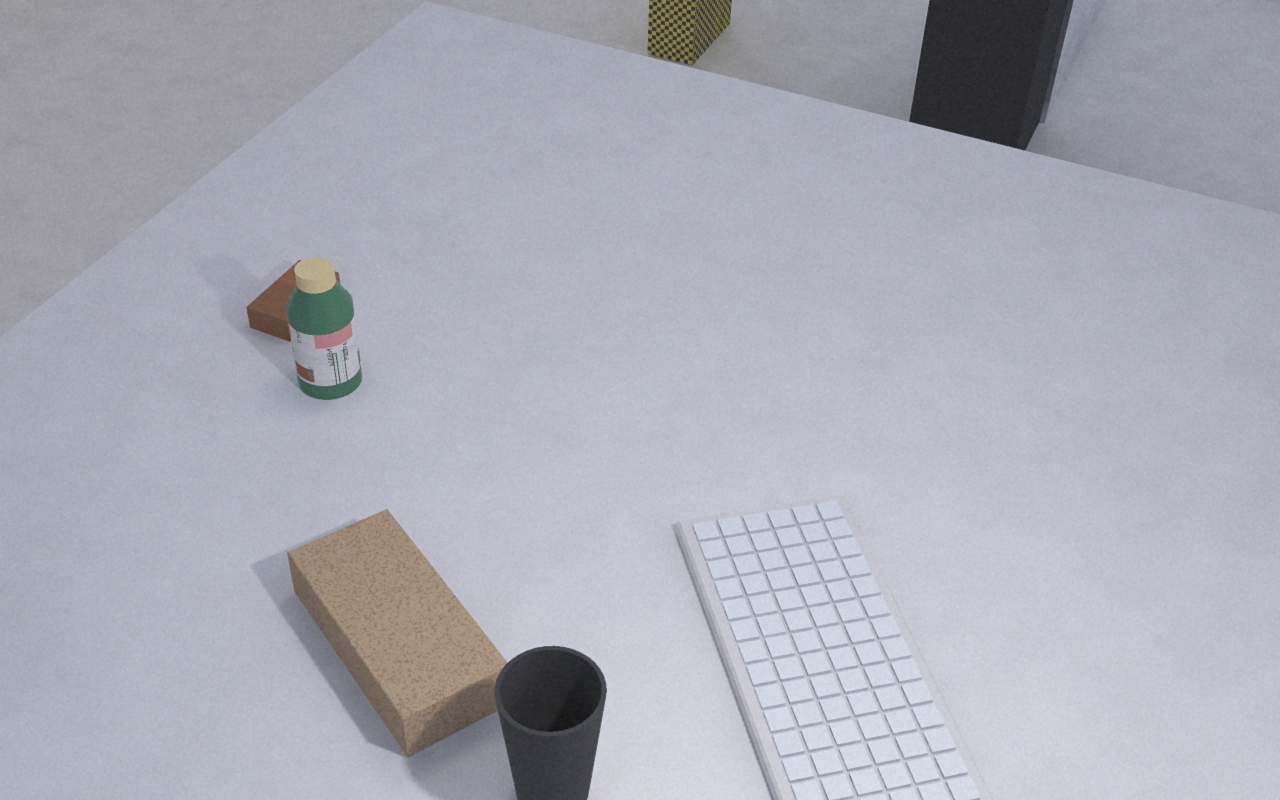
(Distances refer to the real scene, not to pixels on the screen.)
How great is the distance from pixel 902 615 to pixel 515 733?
31.3cm

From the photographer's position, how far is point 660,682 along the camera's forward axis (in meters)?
1.002

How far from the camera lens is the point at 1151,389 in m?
1.244

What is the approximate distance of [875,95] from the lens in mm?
2877

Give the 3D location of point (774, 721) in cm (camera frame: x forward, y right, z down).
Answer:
(96.0, 8.6, 20.6)

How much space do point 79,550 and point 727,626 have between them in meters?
0.469

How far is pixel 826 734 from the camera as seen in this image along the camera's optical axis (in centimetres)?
95.3

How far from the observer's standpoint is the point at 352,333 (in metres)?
1.183

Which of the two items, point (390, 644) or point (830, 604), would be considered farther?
point (830, 604)

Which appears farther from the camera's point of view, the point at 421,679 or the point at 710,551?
the point at 710,551

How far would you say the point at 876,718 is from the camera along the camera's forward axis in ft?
3.162

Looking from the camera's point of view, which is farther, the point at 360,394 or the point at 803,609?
the point at 360,394

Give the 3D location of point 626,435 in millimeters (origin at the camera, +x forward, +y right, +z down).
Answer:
(1184, -11, 28)

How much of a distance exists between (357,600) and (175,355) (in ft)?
1.180

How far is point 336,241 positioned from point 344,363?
21.8 cm

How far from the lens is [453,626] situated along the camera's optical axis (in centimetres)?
98.0

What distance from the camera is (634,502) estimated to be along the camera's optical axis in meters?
1.128

